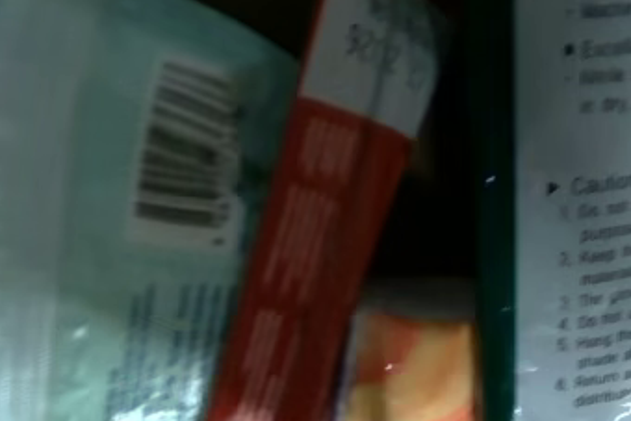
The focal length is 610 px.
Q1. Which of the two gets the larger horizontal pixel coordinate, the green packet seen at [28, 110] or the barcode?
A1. The barcode.

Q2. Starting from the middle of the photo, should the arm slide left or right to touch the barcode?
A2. Left.

